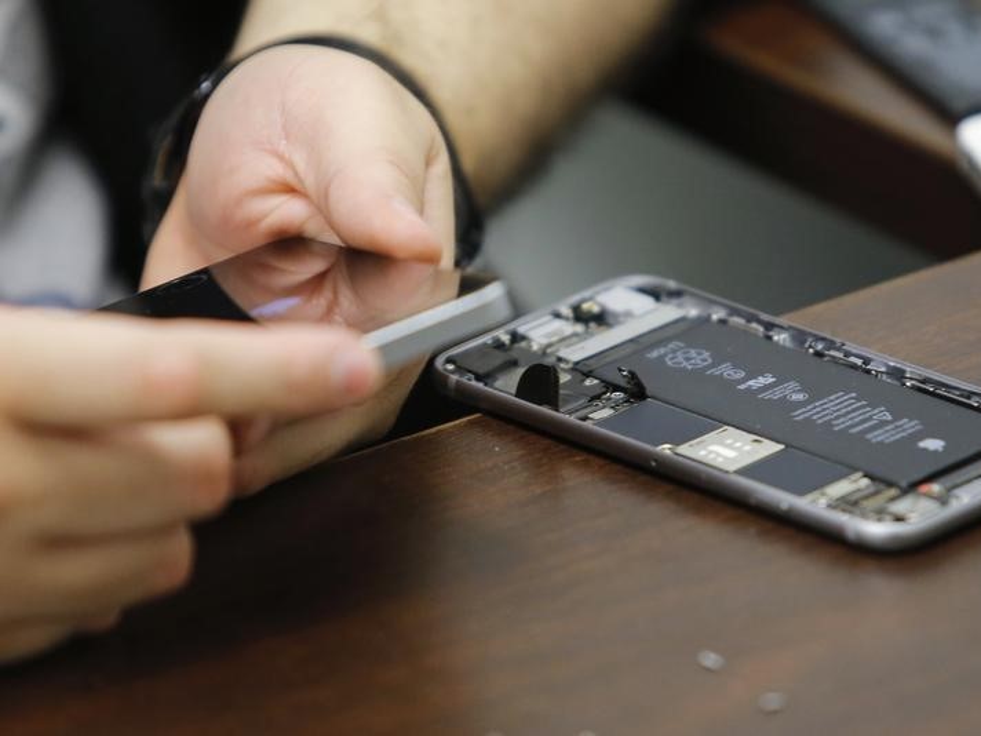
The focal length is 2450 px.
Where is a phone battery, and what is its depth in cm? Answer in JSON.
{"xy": [808, 401], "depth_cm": 49.8}
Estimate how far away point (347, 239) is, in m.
0.52
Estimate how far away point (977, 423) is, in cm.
48.7
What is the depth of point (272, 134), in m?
0.60
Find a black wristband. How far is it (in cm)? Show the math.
Pixel: (203, 91)
Edges: (156, 133), (456, 157)
Size in pixels = sqrt((456 - 156)^2 + (157 - 133)^2) = 301 px
True size: about 8.0 cm
Depth = focal length * true size / size in pixels = 2450 * 8.0 / 301 = 65.1 cm
